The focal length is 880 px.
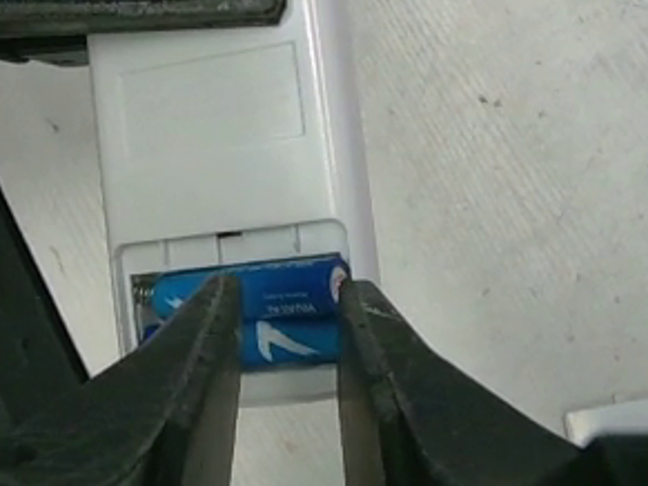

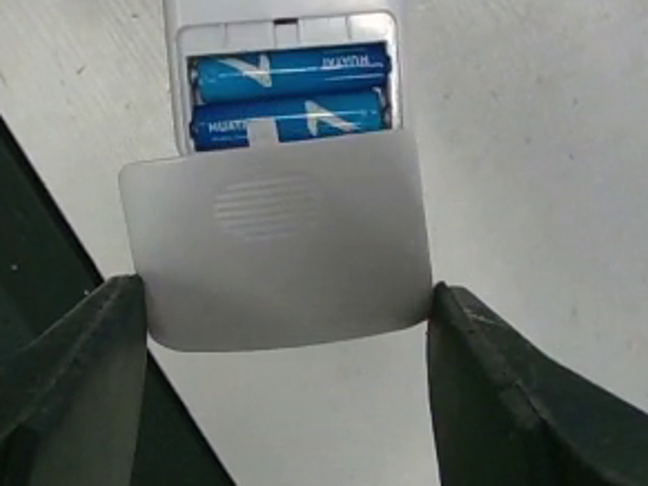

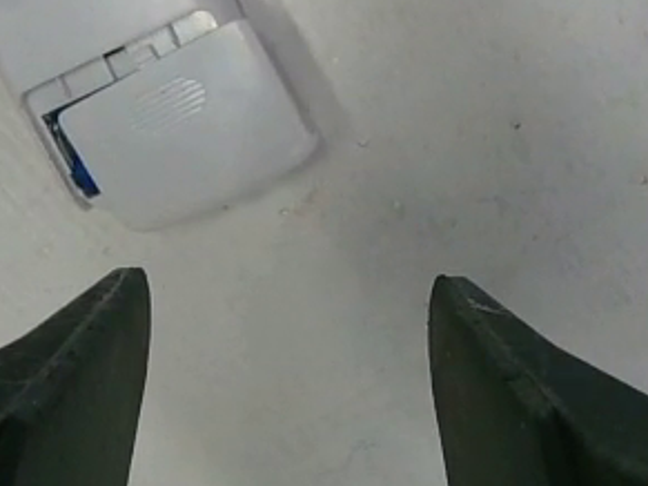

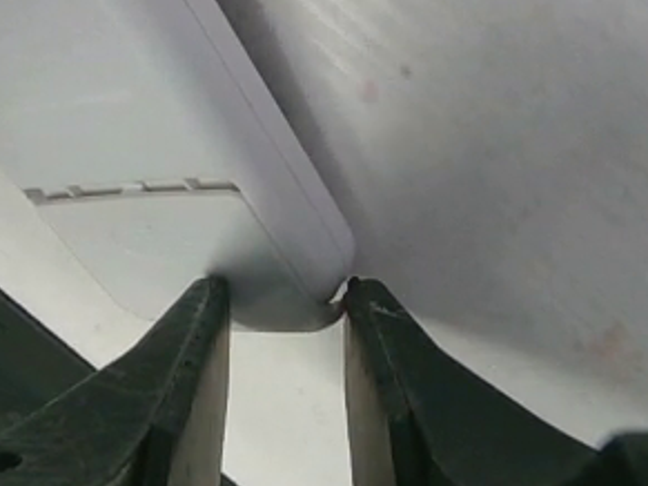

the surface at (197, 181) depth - 130 millimeters
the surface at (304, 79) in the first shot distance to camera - 166 millimeters
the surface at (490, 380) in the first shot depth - 377 millimeters
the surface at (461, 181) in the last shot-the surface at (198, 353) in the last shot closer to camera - The surface at (198, 353) in the last shot
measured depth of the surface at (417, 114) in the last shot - 125 millimeters
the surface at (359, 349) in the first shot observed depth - 110 millimeters
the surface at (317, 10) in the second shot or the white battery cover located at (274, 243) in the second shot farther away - The surface at (317, 10) in the second shot
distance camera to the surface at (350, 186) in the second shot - 146 millimeters
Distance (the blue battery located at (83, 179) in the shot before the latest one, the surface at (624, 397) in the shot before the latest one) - 140 millimeters
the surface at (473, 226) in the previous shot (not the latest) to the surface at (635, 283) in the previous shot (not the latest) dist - 40 millimeters
